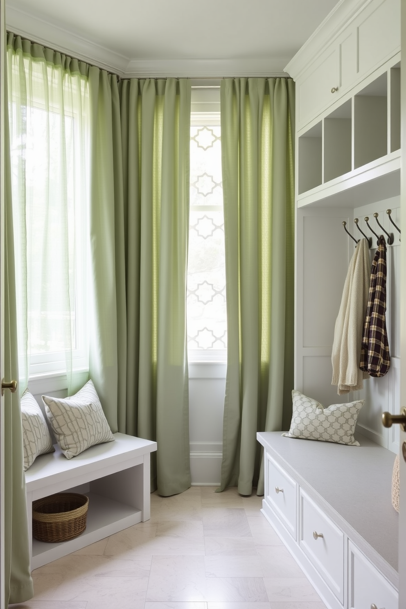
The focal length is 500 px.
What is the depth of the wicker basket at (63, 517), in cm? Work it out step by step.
Edge pixels: (32, 517), (86, 517)
Actual span ~ 27.4 cm
Span in the image = 86 - 32 = 54 px
Distance = focal length * actual span / span in the image = 500 * 27.4 / 54 = 253.7 cm
